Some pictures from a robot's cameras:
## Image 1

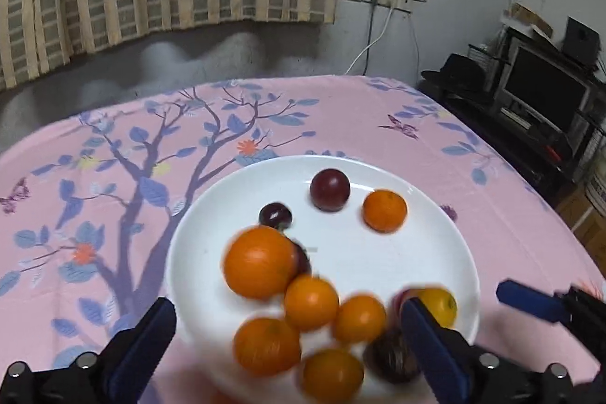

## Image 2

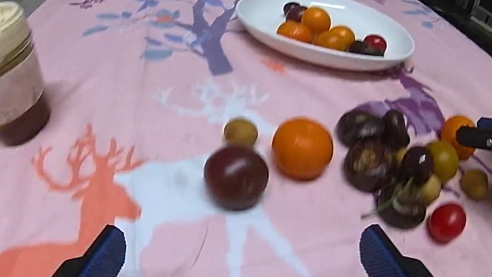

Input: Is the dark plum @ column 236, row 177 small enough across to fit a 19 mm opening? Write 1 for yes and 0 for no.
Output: 0
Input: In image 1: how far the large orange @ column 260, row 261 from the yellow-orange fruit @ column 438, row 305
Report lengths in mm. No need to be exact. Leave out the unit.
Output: 124
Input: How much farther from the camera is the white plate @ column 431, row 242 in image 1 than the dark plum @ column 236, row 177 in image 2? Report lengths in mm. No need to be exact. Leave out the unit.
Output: 74
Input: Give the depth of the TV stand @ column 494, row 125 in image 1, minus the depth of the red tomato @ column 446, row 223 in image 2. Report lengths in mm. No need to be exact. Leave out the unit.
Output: 659
